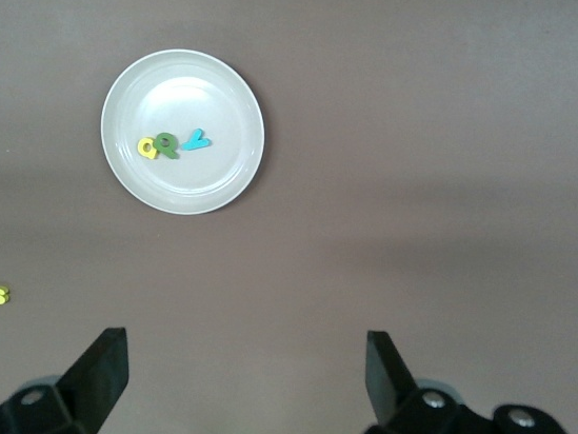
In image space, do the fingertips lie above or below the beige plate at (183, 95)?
below
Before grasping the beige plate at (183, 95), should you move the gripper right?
no
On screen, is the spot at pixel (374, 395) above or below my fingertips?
below
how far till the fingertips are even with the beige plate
14.0 in
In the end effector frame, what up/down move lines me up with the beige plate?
up 5.4 in
